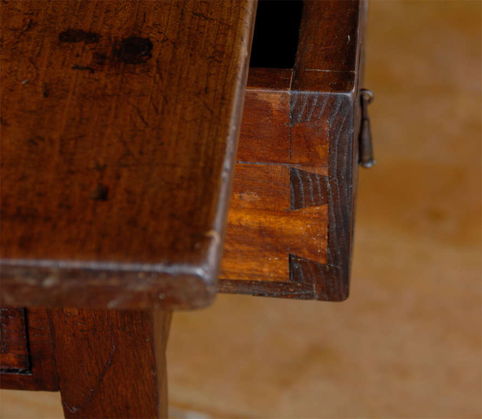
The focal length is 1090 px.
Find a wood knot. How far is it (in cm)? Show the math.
Location: (133, 50)
Edges: (114, 52), (152, 47)
Apparent size = sqrt((152 - 114)^2 + (52 - 47)^2) = 38 px
True size ≈ 2.2 cm
Distance from the camera = focal length * true size / apparent size = 1090 * 2.2 / 38 = 63.1 cm
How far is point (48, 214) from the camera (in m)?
0.548
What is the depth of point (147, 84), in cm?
60.5
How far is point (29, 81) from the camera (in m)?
0.610
